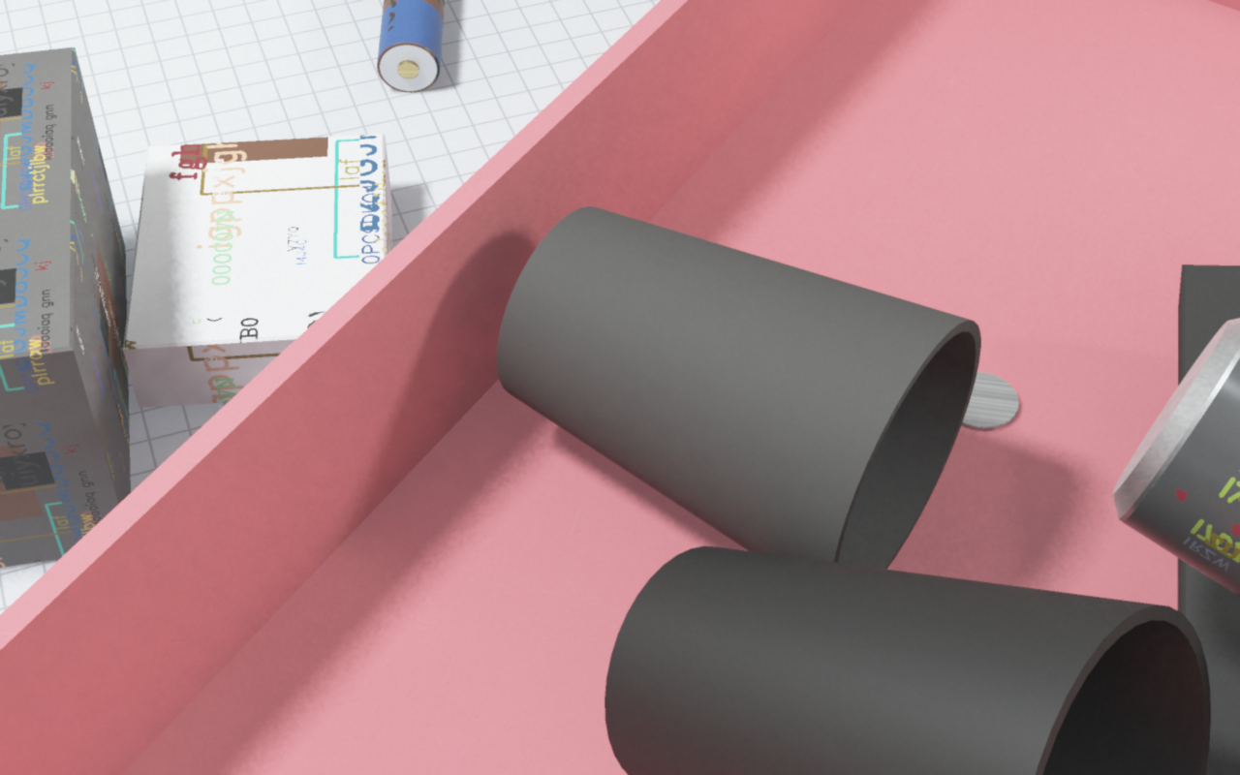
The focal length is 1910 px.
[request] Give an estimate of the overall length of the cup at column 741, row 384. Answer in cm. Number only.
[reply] 12.4
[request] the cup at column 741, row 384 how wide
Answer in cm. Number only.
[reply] 6.6
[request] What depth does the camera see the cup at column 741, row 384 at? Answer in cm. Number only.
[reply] 45.5
